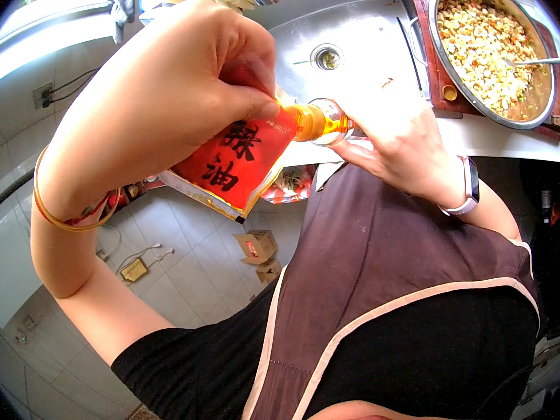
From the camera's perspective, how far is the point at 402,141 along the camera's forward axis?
13.1 centimetres

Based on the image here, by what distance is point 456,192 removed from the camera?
148mm

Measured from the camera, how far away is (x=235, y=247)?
1.898 metres

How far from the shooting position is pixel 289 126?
0.473 ft

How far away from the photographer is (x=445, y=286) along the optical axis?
0.452 feet

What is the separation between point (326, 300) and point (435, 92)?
39.6cm

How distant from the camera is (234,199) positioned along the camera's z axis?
0.467ft

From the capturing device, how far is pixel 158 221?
1302 mm

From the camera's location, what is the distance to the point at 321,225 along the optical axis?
0.286 meters

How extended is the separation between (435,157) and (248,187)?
153 millimetres

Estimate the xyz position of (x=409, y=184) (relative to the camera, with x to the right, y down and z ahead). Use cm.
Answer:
(11.1, -2.2, 16.1)

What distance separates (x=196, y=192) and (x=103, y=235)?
126.8 centimetres

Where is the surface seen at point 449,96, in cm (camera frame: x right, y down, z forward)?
(30.7, -20.3, 25.8)

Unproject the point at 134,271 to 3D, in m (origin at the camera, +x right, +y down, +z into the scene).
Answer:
(-0.915, 0.390, 1.095)

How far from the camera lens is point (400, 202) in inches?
8.69

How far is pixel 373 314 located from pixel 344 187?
0.210 meters

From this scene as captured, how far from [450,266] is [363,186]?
0.180 metres

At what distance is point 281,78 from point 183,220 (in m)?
1.246
